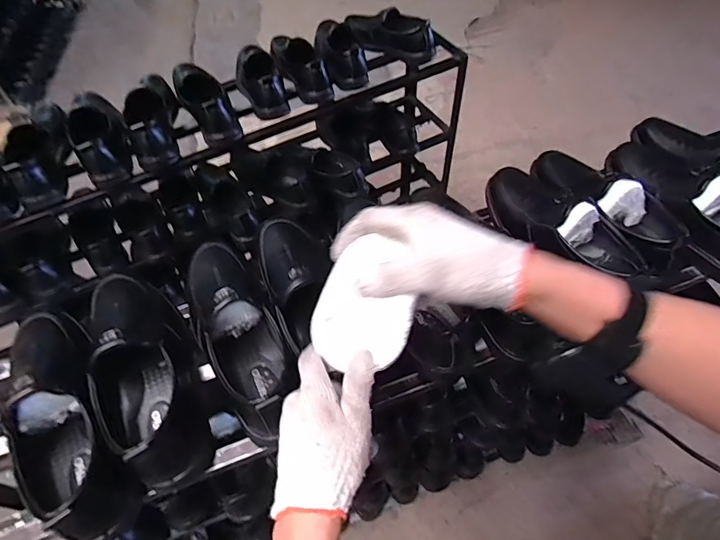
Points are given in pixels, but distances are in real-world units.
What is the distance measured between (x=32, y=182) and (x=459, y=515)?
147.8cm

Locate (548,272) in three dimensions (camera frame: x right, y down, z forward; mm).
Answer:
(148, 2, 351)

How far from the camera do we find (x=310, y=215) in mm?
1301

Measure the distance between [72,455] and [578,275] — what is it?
558mm

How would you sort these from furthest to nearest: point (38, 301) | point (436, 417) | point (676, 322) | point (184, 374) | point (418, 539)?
1. point (418, 539)
2. point (38, 301)
3. point (436, 417)
4. point (184, 374)
5. point (676, 322)

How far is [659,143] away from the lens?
0.716 metres

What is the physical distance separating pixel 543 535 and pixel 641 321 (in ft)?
4.608

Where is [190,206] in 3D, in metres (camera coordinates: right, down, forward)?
(-0.408, -0.154, 1.068)

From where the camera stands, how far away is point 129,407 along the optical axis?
0.519 meters

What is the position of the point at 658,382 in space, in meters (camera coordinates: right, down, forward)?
(0.239, 0.090, 0.361)

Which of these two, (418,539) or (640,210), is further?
(418,539)

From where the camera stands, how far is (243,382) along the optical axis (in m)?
0.532

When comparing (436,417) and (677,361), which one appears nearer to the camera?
(677,361)

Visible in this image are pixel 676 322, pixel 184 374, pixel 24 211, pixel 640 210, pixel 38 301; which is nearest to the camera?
pixel 676 322

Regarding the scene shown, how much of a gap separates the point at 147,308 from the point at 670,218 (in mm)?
695

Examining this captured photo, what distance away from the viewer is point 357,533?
1449 mm

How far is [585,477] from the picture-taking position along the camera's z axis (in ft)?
5.001

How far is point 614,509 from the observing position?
1.498 meters

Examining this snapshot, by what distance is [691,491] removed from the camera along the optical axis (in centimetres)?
148.1

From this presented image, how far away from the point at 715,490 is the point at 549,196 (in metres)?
1.436

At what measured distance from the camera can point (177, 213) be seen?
3.442 ft

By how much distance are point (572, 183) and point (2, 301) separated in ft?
3.792

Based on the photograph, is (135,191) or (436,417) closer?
(436,417)
